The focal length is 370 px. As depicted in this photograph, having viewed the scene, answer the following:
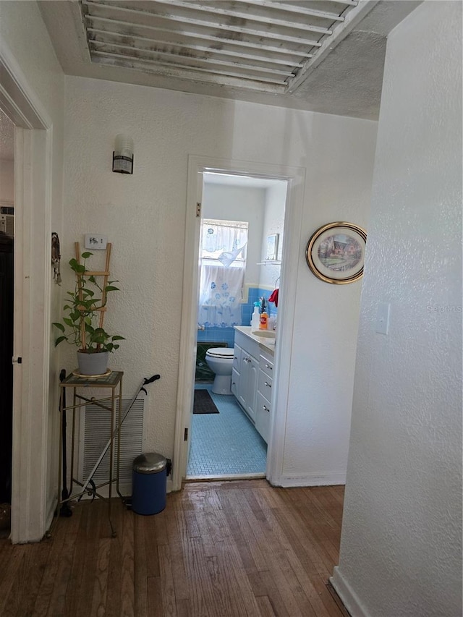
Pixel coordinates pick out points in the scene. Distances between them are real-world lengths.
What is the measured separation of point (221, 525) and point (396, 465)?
1.16 meters

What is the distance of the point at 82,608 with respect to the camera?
1.50m

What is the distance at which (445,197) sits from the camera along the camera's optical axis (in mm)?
1181

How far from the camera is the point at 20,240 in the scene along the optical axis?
172 centimetres

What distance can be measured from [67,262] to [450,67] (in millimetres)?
1941

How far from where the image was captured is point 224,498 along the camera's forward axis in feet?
7.63

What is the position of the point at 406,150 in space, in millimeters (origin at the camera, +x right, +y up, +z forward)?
(642, 579, 1374)

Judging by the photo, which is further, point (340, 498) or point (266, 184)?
point (266, 184)

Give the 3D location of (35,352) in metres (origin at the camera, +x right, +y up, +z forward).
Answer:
(-0.93, -0.21, 1.79)

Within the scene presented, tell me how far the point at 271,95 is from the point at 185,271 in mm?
1128

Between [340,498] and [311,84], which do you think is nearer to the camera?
[311,84]

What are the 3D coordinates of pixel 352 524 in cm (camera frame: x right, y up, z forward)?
(52, -92, 160)

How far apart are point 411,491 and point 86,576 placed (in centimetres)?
143

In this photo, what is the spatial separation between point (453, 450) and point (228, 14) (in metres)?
1.77

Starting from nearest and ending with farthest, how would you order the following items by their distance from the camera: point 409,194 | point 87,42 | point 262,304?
point 409,194 < point 87,42 < point 262,304

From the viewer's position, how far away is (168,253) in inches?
88.6

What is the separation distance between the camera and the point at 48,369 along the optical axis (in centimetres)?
185

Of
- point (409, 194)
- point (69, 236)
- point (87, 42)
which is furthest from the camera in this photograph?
point (69, 236)

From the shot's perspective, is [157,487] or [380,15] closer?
[380,15]

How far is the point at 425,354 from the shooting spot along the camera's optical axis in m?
1.23

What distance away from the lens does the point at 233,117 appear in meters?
2.26

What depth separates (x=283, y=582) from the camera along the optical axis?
5.57ft

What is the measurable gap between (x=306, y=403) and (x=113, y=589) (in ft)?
4.84
